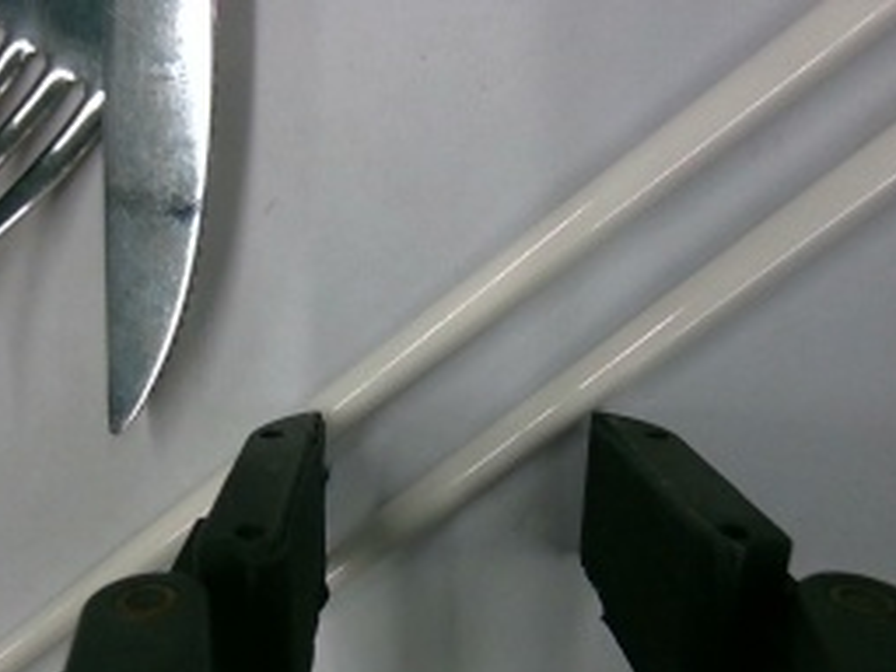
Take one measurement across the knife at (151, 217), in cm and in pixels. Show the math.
Actual size ~ 1.2 cm
Endpoints: (106, 217), (201, 217)
Size in the image = 201 - 106 = 95 px
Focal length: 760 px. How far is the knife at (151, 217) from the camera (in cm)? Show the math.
Distance from the camera = focal length * actual size / size in the image = 760 * 1.2 / 95 = 9.6 cm
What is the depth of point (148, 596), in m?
0.07
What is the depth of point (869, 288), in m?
0.10
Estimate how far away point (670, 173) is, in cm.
10.0
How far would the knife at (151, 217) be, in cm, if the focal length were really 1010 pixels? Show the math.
Distance from the camera = focal length * actual size / size in the image = 1010 * 1.2 / 95 = 12.8 cm
